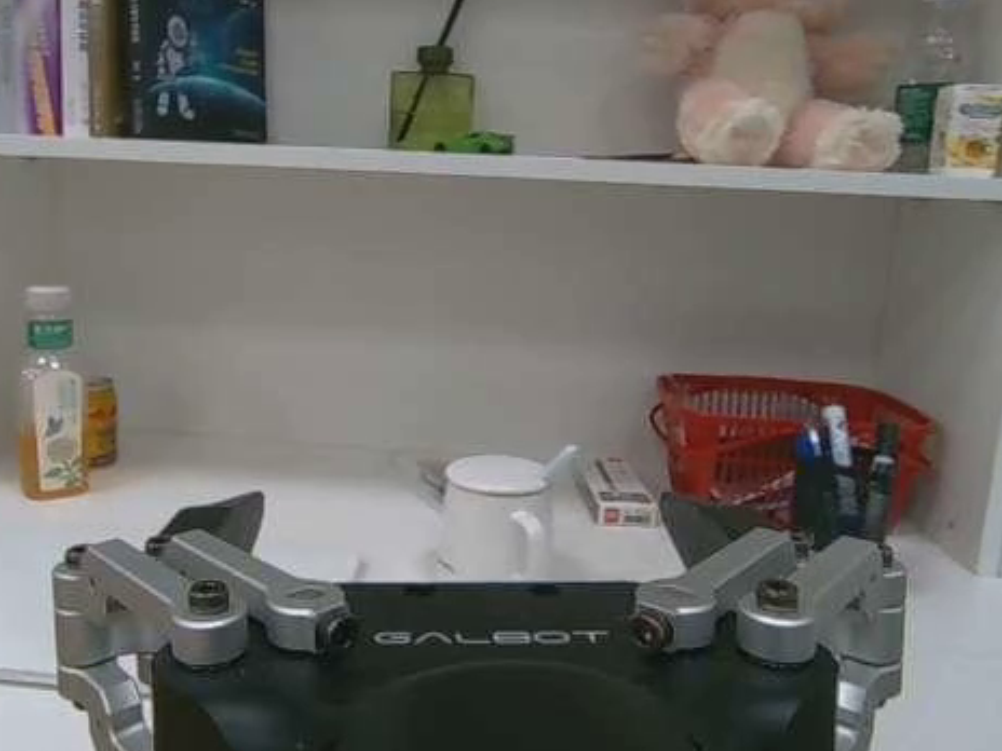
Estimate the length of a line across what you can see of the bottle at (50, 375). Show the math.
Real span ≈ 20.1 cm
Edges: (48, 288), (54, 497)
Span in pixels = √((54 − 48)² + (497 − 288)²) = 209 px
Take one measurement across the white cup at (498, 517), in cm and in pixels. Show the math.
Real span ≈ 8.2 cm
Edges: (443, 517), (549, 517)
Span in pixels = 549 − 443 = 106 px
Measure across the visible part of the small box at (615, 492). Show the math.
Real span ≈ 6.8 cm
Edges: (581, 492), (651, 492)
Span in pixels = 651 − 581 = 70 px
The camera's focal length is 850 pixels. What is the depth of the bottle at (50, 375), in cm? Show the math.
Depth = focal length × real span ÷ span in pixels = 850 × 20.1 ÷ 209 = 81.7 cm
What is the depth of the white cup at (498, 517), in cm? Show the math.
Depth = focal length × real span ÷ span in pixels = 850 × 8.2 ÷ 106 = 65.8 cm
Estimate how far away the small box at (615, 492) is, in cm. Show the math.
Depth = focal length × real span ÷ span in pixels = 850 × 6.8 ÷ 70 = 82.6 cm
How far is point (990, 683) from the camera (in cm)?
58.1
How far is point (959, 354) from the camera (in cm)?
78.8
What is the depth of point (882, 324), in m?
0.945
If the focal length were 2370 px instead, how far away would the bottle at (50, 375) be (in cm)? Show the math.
Depth = focal length × real span ÷ span in pixels = 2370 × 20.1 ÷ 209 = 227.9 cm
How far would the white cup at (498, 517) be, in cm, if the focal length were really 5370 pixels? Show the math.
Depth = focal length × real span ÷ span in pixels = 5370 × 8.2 ÷ 106 = 415.4 cm
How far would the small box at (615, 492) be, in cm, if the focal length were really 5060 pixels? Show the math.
Depth = focal length × real span ÷ span in pixels = 5060 × 6.8 ÷ 70 = 491.5 cm
